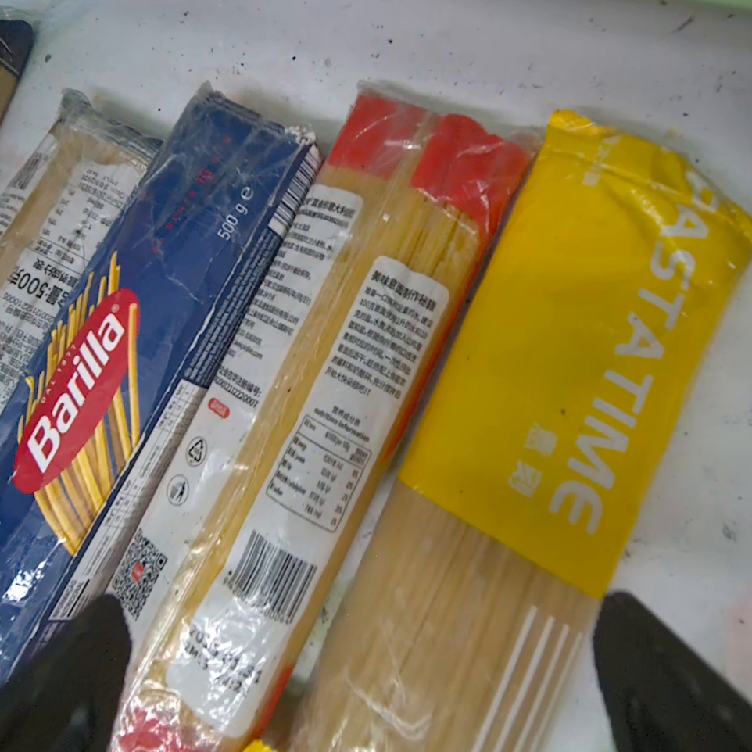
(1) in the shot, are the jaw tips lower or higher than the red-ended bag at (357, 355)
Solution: lower
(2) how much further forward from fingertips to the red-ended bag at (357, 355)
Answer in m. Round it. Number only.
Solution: 0.11
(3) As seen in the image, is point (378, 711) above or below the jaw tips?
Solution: below
